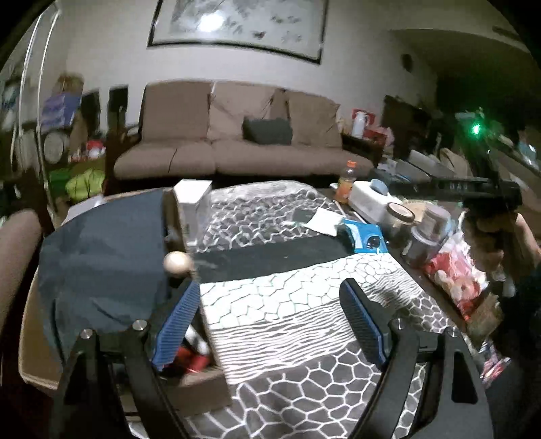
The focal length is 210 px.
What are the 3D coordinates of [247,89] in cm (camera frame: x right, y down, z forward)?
(-18.1, -108.8, 139.5)

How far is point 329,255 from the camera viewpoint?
462mm

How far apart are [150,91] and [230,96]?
679 millimetres

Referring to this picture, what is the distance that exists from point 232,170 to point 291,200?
59.4cm

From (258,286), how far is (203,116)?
146.7cm

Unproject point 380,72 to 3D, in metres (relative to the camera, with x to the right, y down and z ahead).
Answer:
(1.419, -1.987, 1.855)

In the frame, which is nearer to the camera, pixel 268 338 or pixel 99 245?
pixel 99 245

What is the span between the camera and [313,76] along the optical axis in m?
1.70

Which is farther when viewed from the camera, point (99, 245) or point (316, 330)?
point (316, 330)

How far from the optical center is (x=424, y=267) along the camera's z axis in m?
0.44

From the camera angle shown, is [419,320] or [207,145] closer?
[419,320]

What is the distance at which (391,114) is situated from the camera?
2.10 metres

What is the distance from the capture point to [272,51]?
4.765ft

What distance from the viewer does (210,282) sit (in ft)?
1.15

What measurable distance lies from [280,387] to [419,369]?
23.5 centimetres

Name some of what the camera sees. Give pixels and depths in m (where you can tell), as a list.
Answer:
- ball (178, 264): 0.164 m
- dark blue cloth (101, 267): 0.132 m
- cardboard box (37, 365)

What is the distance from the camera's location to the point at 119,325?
0.10m

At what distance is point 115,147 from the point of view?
89.2cm
